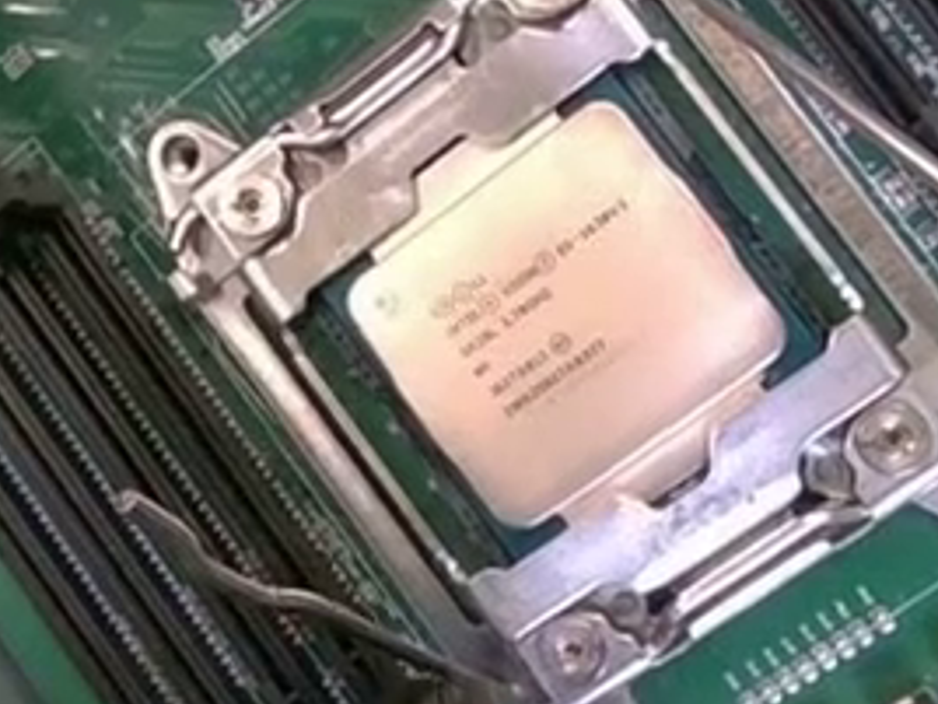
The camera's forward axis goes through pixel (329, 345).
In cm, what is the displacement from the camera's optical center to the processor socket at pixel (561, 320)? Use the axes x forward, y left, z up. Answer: (16.7, -2.8, 0.3)
